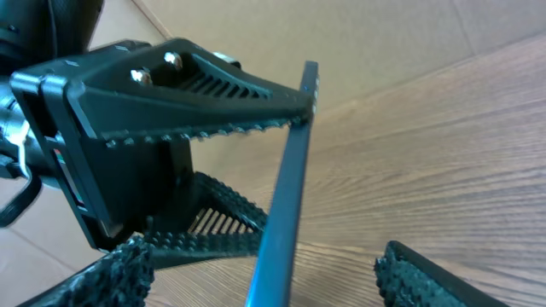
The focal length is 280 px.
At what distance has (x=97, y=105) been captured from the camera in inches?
3.55

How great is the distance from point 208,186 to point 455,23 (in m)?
0.49

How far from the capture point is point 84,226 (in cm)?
13.3

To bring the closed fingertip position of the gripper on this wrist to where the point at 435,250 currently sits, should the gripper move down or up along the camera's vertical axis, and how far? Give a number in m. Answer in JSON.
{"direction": "down", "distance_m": 0.062}

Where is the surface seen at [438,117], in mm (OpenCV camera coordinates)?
(246, -51, 405)

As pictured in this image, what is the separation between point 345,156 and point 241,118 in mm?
422

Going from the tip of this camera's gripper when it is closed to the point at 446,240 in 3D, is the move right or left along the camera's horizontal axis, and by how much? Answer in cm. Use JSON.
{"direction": "right", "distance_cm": 17.4}

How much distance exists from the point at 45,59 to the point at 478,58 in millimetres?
550

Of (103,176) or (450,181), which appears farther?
(450,181)

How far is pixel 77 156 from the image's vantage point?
103 millimetres

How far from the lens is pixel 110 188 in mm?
119

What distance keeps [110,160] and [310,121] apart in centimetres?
8.4

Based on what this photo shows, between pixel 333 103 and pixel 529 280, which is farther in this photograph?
pixel 333 103

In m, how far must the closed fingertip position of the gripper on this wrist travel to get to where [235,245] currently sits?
0.05

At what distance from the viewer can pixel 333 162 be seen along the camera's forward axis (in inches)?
19.91

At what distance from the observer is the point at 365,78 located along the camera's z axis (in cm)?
58.8

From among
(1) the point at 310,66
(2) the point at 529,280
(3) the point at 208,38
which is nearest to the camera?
(1) the point at 310,66

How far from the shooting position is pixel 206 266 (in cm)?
54.4

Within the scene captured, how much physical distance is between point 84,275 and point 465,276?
0.29 metres

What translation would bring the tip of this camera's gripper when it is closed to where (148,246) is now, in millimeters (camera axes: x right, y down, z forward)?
(-40, -4, -4)

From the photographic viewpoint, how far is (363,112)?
1.836 ft

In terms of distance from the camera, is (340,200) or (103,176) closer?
(103,176)

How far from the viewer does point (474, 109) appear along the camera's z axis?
0.37m

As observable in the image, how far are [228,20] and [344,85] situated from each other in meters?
0.32

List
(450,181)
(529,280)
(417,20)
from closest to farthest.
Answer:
(529,280), (450,181), (417,20)

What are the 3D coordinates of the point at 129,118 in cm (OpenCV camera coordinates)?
(-4.8, -1.1, 9.3)

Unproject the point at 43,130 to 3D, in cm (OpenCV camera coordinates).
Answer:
(-8.5, -0.8, 10.2)
